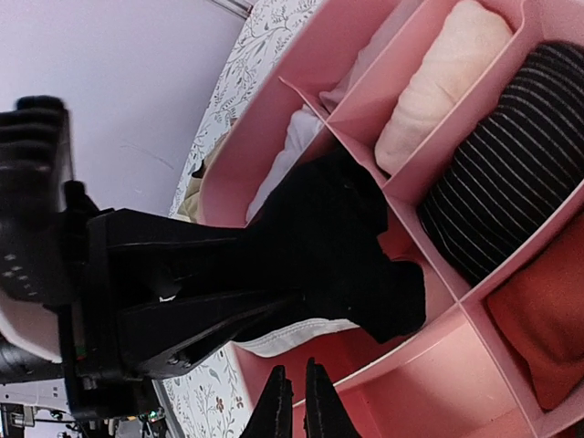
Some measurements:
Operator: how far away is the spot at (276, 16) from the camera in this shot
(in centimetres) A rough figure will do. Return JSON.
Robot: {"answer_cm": 41}
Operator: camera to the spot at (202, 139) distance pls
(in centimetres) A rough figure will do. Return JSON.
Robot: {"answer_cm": 51}
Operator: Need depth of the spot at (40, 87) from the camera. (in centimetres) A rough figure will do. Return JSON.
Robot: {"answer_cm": 40}
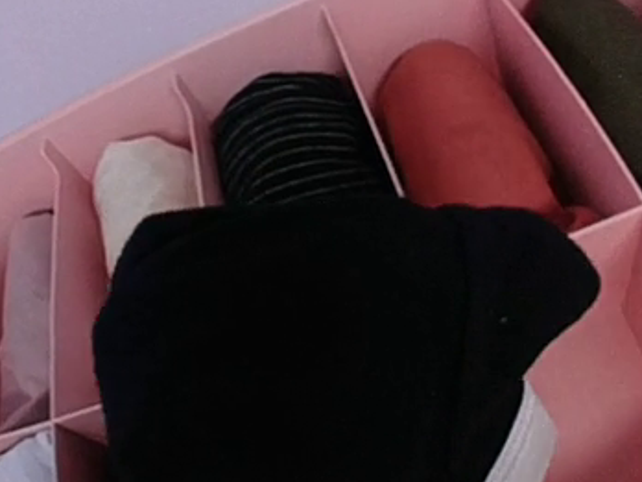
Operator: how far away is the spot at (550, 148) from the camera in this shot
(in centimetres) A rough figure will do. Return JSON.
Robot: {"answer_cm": 21}
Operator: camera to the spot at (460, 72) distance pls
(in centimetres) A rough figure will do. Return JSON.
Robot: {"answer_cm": 21}
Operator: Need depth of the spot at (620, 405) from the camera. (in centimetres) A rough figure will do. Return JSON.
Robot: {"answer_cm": 19}
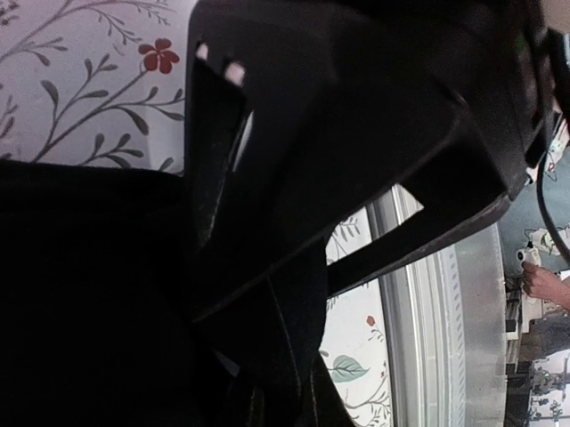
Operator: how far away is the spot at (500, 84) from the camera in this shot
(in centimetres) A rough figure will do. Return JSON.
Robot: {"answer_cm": 4}
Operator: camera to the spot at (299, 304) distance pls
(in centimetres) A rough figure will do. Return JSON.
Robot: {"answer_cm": 8}
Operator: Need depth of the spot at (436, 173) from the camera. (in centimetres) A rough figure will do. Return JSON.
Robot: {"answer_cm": 8}
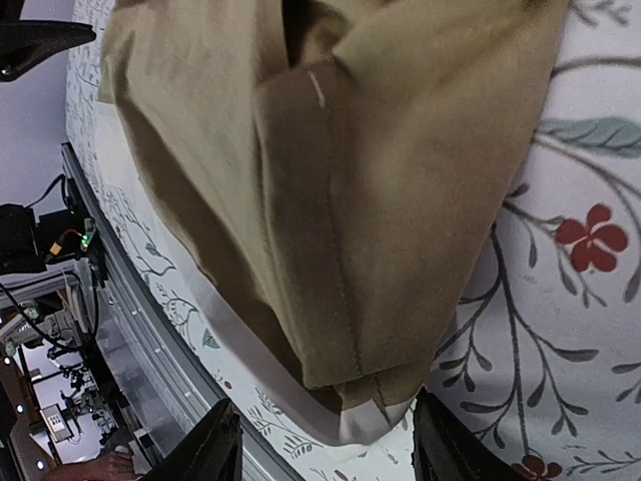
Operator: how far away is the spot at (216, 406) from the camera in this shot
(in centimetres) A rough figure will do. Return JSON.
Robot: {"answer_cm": 8}
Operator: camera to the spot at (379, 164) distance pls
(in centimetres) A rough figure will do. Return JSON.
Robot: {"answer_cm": 7}
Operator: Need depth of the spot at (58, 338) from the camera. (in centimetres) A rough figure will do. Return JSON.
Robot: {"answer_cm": 100}
